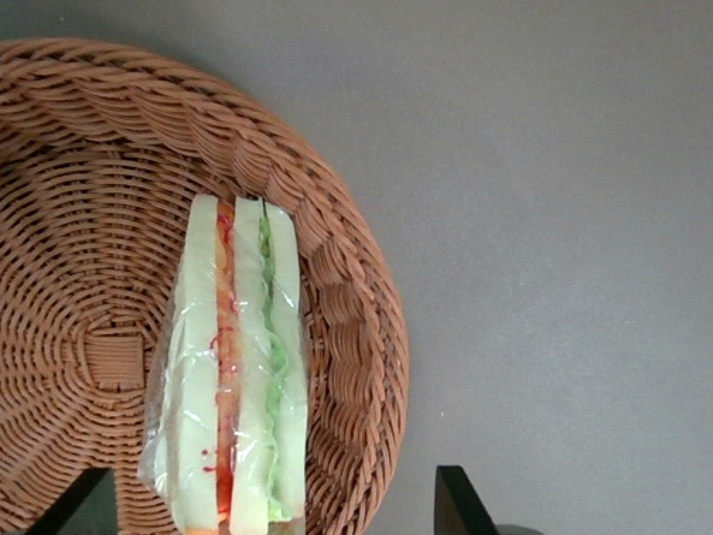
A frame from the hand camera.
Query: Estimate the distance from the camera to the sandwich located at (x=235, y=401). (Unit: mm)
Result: Approximately 194 mm.
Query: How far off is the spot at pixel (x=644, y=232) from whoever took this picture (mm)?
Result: Approximately 290 mm.
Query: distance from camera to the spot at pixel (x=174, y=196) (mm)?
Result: Approximately 271 mm.
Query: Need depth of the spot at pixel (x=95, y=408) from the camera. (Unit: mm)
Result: Approximately 284 mm.
